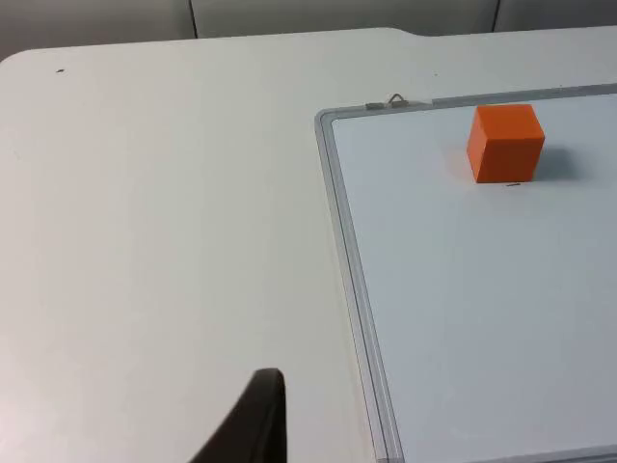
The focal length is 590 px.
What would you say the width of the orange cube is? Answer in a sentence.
I'd put it at 68 mm.
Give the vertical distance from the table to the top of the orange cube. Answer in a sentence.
It reaches 61 mm.
